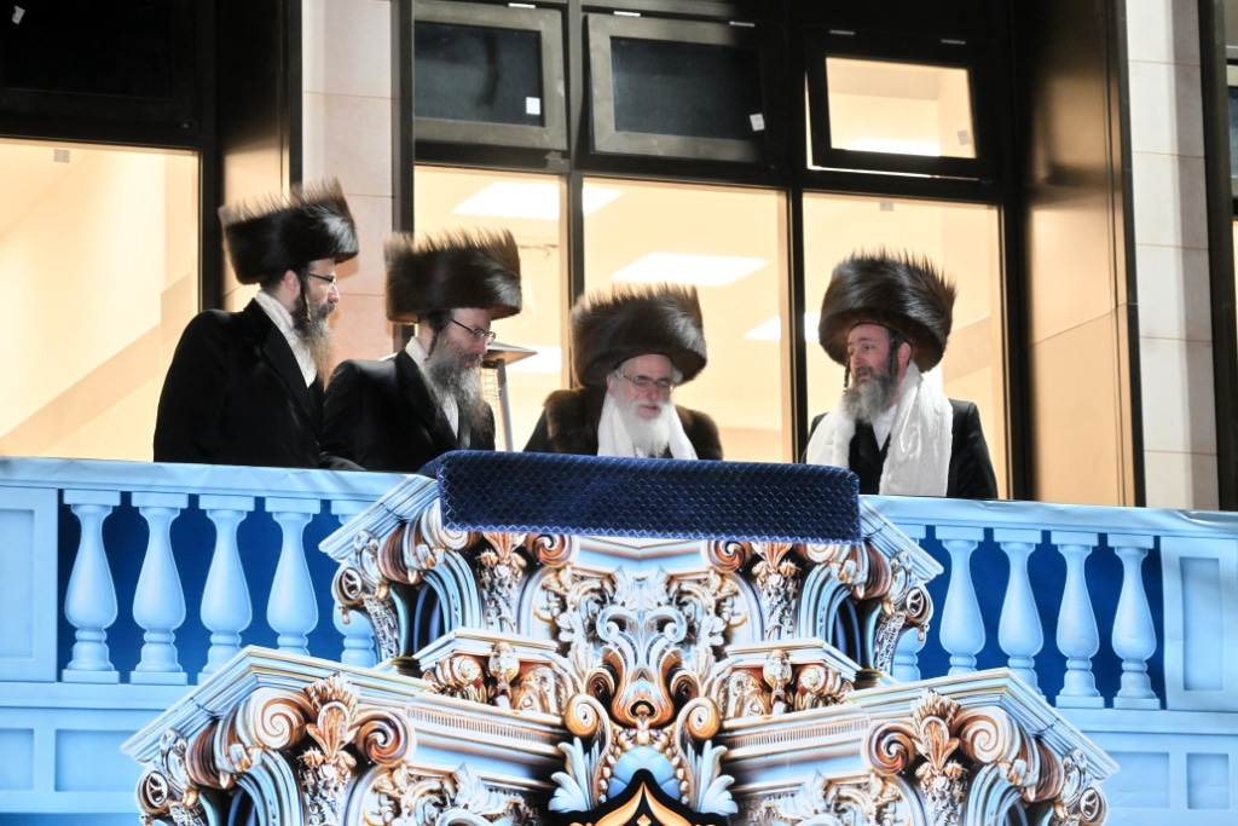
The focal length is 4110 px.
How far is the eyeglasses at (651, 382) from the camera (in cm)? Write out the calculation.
Edges: (622, 378), (675, 386)
Physical size: about 15.0 cm
Size in the image = sqrt((675 - 622)^2 + (386 - 378)^2) = 54 px
Distance = focal length * physical size / size in the image = 4110 * 15.0 / 54 = 1141.7 cm
